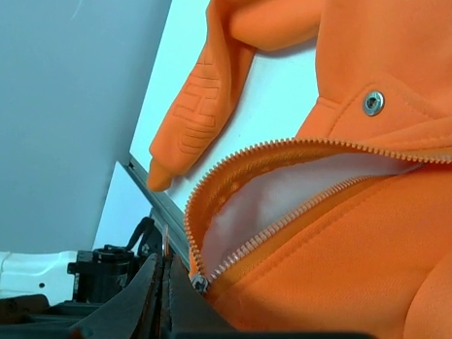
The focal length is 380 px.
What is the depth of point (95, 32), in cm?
63.5
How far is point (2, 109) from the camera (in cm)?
63.2
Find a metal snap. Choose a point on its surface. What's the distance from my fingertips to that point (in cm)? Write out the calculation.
Where the fingertips would meet: at (165, 263), depth ≈ 14.9 cm
Metal snap: at (373, 103), depth ≈ 26.9 cm
Forward = object depth - fingertip depth = 26.9 - 14.9 = 12.0 cm
Right of the fingertips ≈ 14.3 cm
Down from the fingertips ≈ -10.1 cm
Distance = √(forward² + right² + down²) = √(12.0² + 14.3² + (-10.1)²) = 21.2 cm
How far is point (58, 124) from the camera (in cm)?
68.5
